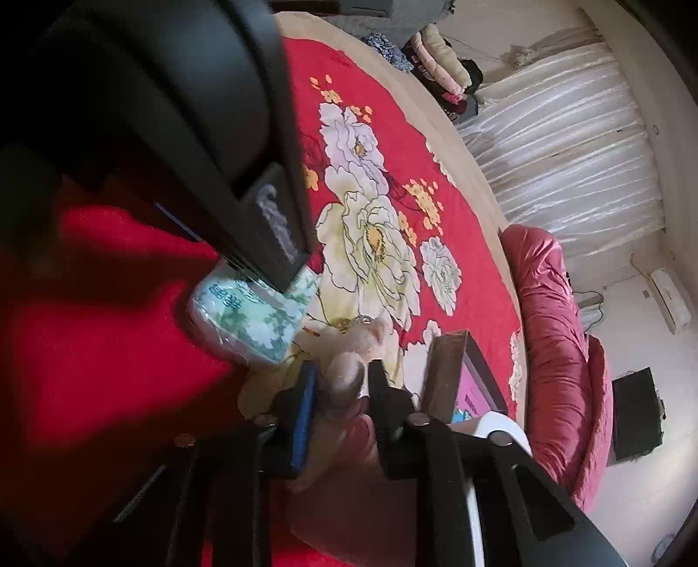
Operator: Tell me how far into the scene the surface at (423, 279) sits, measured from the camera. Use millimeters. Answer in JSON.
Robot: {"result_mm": 296}
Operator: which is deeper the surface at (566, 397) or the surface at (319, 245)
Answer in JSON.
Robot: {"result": "surface at (566, 397)"}
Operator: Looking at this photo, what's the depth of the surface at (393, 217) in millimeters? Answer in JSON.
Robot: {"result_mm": 291}
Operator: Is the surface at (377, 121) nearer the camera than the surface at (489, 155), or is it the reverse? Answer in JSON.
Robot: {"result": "surface at (377, 121)"}
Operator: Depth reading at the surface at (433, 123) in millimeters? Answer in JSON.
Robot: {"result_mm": 747}
